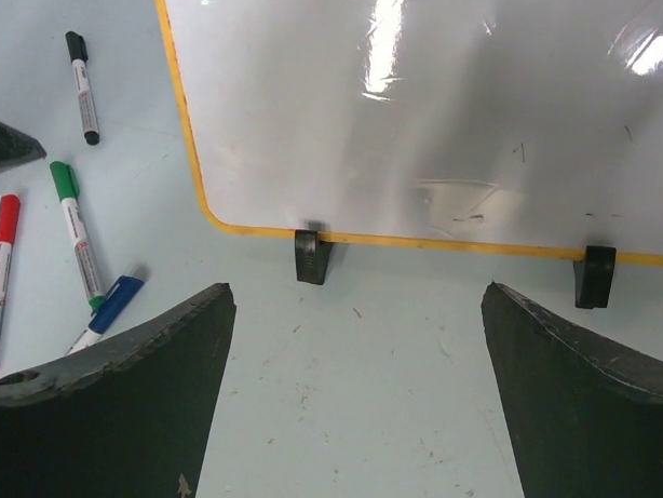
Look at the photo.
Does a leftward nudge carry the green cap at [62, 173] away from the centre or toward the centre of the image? away from the centre
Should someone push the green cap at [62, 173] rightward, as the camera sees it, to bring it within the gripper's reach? yes
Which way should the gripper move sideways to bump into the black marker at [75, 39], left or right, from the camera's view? left
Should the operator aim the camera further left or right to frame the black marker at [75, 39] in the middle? left
